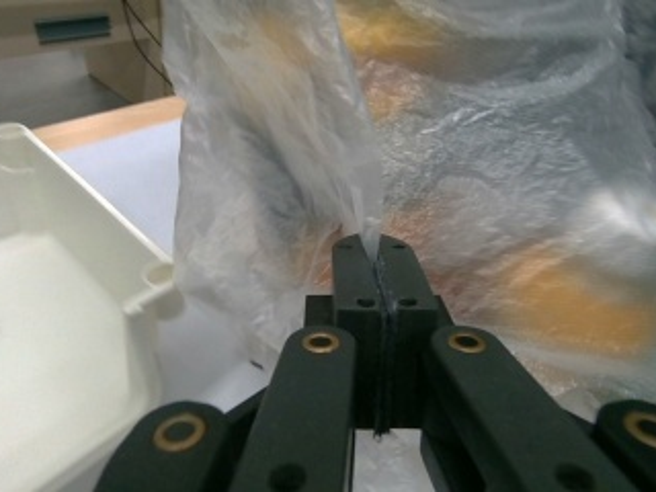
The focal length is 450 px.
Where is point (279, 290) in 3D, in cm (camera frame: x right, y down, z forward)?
(-1.7, 1.6, 16.1)

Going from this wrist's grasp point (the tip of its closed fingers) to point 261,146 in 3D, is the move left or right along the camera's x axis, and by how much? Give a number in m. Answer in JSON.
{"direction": "left", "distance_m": 0.032}

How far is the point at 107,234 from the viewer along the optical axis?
0.253 m

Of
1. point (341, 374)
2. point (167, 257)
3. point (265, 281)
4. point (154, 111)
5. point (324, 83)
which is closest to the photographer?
point (341, 374)

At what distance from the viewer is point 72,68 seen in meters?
1.942

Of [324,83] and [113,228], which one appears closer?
[324,83]

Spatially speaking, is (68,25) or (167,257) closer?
(167,257)

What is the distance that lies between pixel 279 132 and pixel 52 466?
0.646ft

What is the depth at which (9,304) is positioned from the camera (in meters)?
0.277

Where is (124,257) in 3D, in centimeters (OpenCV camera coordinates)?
(-11.5, 0.6, 24.8)

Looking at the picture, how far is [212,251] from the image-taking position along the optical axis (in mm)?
169

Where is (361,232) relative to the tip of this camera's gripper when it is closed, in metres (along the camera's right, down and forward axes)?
(0.001, -0.011, 0.005)

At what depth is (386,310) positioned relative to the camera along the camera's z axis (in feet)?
0.271

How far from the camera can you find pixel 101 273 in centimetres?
28.4

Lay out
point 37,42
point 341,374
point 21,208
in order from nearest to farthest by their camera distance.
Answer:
point 341,374, point 21,208, point 37,42

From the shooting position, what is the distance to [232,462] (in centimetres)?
5.9

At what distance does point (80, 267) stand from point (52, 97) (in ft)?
5.861

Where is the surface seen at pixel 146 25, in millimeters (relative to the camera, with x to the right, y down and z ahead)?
(-595, -723, 1442)

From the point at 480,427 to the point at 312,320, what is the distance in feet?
0.135

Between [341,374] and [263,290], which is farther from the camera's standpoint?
[263,290]

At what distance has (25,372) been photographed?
24.6 cm

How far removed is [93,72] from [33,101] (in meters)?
0.307

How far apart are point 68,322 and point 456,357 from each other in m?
0.276

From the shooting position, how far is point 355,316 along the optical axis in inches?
3.12

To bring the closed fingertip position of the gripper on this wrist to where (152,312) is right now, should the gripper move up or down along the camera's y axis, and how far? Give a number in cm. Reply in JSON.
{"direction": "down", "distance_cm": 2.3}

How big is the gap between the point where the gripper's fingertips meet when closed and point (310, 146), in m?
0.046

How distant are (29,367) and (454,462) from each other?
0.861ft
